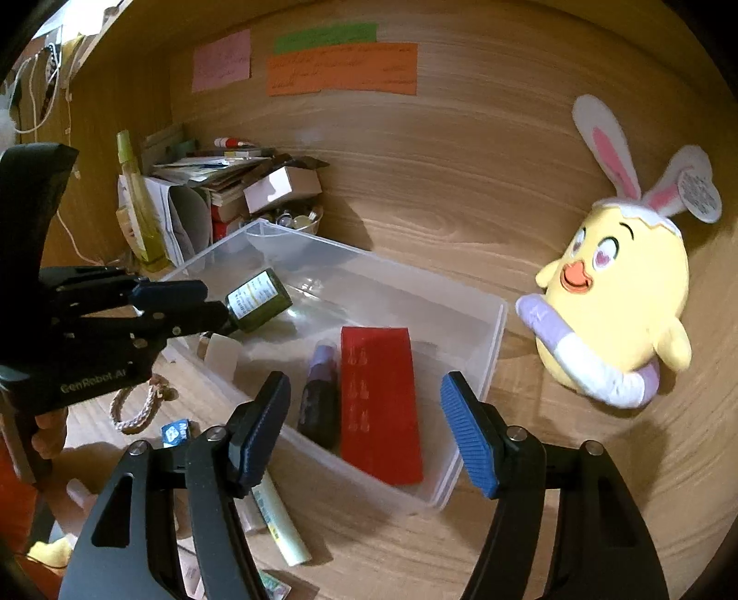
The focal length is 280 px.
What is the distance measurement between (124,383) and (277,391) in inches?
2.69

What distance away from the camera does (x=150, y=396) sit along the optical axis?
19.2 cm

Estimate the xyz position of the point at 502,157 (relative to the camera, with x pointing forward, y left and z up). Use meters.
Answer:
(0.243, -0.146, 0.156)

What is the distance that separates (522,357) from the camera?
0.248 m

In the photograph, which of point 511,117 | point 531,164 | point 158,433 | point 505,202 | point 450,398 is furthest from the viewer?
point 505,202

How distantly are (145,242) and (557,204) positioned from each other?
1.736 feet

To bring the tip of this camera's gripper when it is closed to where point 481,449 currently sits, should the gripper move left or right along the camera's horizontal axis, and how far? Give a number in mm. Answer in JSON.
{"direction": "right", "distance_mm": 33}

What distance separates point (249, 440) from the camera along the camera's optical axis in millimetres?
69

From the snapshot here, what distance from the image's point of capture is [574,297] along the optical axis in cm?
17.8

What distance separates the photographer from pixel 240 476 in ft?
0.192

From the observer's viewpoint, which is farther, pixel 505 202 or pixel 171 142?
pixel 171 142

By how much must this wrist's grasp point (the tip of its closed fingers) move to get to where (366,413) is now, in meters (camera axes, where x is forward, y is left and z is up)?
(0.057, -0.001, -0.037)

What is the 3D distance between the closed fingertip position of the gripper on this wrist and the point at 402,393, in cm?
7.7

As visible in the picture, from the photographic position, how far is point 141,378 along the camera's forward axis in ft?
0.298

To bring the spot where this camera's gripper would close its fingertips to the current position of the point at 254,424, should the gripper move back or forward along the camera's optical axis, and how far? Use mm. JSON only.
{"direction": "back", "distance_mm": 54}

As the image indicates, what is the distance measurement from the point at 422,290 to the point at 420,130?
182 mm

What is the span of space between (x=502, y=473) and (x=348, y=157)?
34.8cm

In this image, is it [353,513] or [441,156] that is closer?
[353,513]

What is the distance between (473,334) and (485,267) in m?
0.135

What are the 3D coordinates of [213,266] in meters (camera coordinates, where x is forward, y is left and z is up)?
(0.243, 0.143, 0.038)

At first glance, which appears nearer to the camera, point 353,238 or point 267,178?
point 267,178

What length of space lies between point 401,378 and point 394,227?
8.38 inches

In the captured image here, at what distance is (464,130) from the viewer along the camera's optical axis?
0.244 metres

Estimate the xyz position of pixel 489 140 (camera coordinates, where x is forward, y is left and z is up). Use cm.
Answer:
(23.9, -13.1, 17.3)

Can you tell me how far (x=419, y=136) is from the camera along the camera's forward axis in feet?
0.881

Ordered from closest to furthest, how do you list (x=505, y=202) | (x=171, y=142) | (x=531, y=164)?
1. (x=531, y=164)
2. (x=505, y=202)
3. (x=171, y=142)

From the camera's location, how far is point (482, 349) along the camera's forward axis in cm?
21.7
